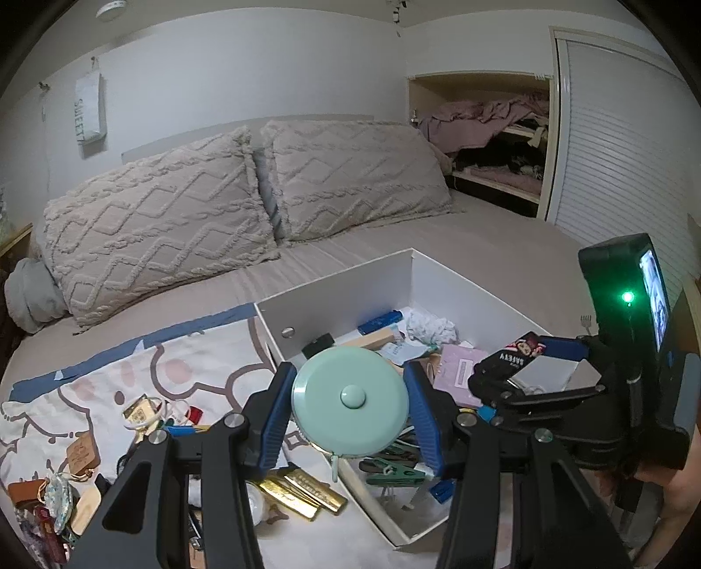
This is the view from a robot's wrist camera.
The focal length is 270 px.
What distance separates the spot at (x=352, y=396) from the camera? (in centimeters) The depth is 9.7 centimeters.
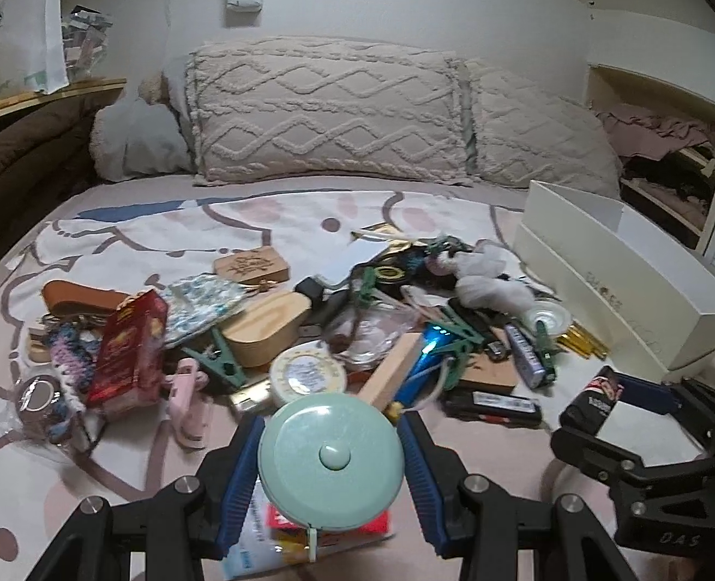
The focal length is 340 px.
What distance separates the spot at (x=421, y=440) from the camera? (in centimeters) The depth is 9.3 centimeters.
